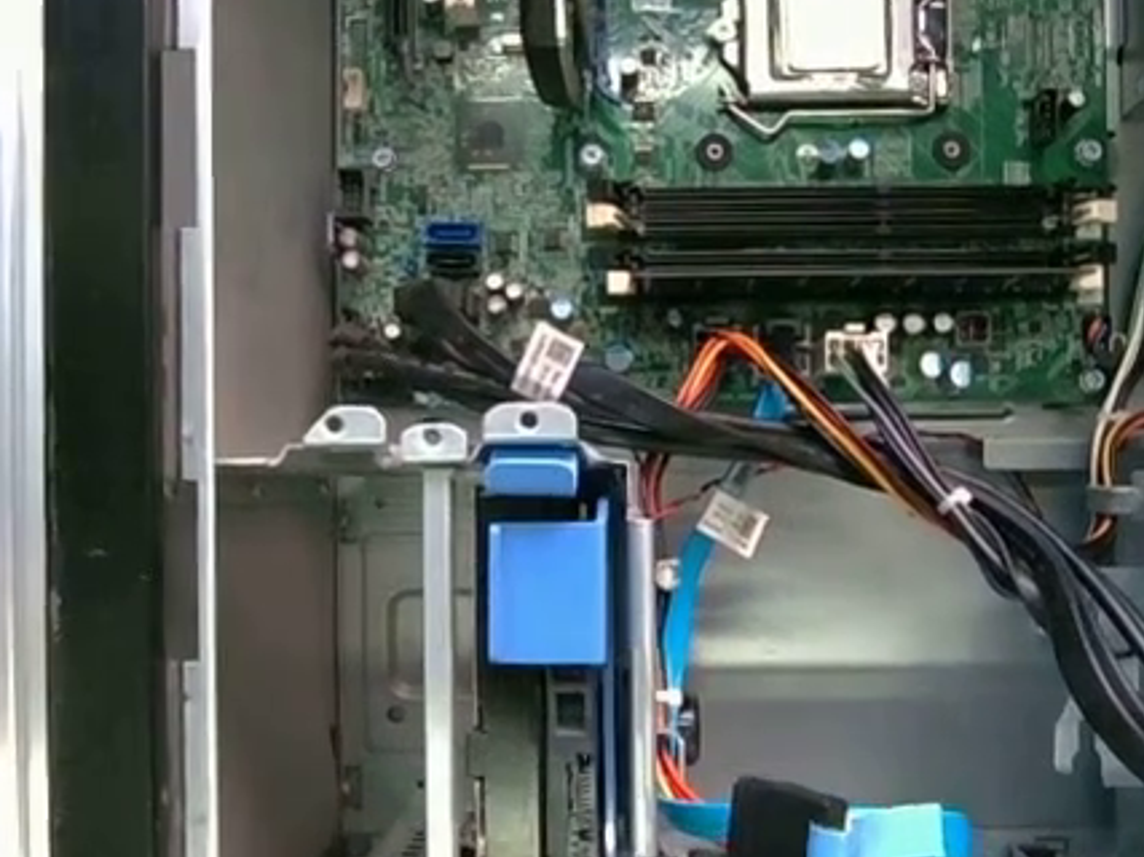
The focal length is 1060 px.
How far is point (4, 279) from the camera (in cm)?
35.5
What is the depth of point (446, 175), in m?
0.335
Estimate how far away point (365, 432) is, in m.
0.194
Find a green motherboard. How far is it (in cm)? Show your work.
Location: (815, 116)
Edges: (341, 120), (1107, 120)
Apparent span = 1107 - 341 = 766 px
Physical span ≈ 24.3 cm
Distance = focal length * physical span / apparent span = 1060 * 24.3 / 766 = 33.6 cm
